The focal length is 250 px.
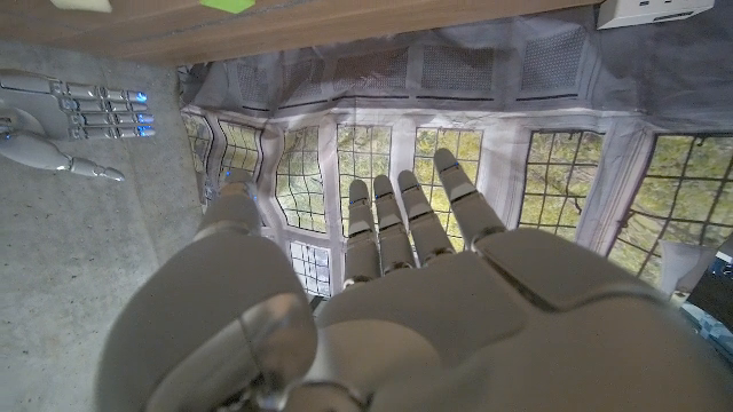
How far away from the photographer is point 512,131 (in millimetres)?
637

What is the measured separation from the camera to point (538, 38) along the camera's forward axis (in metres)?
0.584

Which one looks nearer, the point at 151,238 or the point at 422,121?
the point at 422,121

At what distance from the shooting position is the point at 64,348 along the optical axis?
74.8 centimetres

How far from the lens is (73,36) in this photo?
1.949ft

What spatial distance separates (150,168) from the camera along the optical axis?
3.061 ft

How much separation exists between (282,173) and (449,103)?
21.09 inches

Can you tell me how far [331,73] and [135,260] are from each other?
0.913m

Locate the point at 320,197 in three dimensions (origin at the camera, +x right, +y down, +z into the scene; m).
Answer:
(-0.134, -0.046, 0.846)

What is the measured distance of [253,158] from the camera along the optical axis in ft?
2.999

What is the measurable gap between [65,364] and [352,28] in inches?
47.05

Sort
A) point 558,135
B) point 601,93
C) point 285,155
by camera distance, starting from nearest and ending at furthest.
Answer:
point 601,93
point 558,135
point 285,155

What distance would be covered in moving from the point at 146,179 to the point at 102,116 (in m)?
0.599

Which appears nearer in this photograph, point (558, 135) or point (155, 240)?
point (558, 135)

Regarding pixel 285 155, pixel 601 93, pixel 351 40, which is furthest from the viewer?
pixel 285 155

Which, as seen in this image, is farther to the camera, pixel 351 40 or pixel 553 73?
pixel 351 40

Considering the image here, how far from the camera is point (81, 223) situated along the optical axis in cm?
76.5

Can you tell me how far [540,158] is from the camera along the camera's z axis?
0.639 meters

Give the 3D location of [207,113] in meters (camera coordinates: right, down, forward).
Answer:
(-0.557, -0.331, 0.929)

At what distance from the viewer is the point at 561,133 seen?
616 millimetres

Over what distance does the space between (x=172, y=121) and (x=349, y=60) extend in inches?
29.57

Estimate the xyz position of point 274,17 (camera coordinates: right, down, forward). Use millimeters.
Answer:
(-184, -382, 542)

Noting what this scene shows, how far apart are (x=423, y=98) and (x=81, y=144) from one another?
0.989 m
